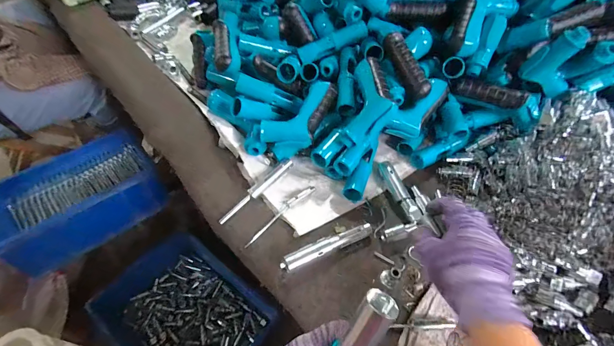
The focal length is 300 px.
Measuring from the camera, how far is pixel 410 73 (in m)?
0.444

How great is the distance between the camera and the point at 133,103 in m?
0.547

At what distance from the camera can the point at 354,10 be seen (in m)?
0.493

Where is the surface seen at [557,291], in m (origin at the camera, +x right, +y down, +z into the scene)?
(0.307, 0.146, 0.371)

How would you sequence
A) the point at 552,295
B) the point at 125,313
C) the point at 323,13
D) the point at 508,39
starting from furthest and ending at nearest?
1. the point at 125,313
2. the point at 323,13
3. the point at 508,39
4. the point at 552,295

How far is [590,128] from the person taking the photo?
0.446 metres

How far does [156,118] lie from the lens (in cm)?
51.2

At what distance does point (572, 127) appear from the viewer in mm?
464

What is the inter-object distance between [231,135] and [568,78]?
0.559 m

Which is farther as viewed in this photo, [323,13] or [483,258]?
[323,13]

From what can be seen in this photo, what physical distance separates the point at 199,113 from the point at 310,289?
334mm

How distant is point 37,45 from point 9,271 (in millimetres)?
780

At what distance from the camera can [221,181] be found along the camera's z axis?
462 millimetres

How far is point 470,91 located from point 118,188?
73.3cm

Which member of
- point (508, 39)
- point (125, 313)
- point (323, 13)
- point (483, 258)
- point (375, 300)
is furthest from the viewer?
point (125, 313)

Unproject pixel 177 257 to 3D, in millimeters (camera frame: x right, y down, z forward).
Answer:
(-406, 265, 950)

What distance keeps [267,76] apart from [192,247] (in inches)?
26.61

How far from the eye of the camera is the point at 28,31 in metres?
1.018

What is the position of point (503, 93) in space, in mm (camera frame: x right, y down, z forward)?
(294, -119, 453)

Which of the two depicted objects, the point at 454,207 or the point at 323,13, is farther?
the point at 323,13

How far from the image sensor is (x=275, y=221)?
423 mm

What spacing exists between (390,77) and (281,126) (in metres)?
0.181

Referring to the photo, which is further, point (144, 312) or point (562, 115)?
point (144, 312)
